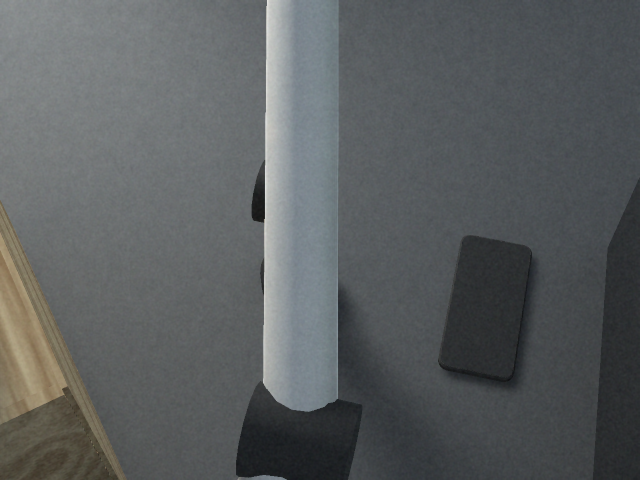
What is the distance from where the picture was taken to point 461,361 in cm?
99.3

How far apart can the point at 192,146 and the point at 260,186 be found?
0.871 feet

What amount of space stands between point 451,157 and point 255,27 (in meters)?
0.274

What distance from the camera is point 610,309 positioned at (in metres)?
0.991

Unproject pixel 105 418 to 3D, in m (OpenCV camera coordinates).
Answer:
(-0.195, 0.162, 0.976)

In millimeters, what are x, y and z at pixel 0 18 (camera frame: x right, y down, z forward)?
(-362, -251, 1217)

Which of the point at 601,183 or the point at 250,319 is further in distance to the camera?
the point at 601,183

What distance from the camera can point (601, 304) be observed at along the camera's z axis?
1.031 meters

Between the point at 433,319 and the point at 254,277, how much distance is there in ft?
0.584

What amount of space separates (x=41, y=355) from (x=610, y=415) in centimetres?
51.8

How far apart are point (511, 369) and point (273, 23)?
502 millimetres

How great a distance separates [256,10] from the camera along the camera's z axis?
1.220m

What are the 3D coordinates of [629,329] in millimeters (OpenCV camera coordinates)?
(256, 74, 889)

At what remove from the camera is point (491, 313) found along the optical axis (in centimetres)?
101.7

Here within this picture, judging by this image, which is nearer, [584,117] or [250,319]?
[250,319]

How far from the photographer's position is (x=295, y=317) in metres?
0.571

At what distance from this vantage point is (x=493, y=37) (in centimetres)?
119.8

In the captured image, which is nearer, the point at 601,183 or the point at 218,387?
the point at 218,387

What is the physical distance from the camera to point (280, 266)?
1.893 ft

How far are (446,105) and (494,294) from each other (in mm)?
234

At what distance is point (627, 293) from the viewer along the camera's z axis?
0.922 metres
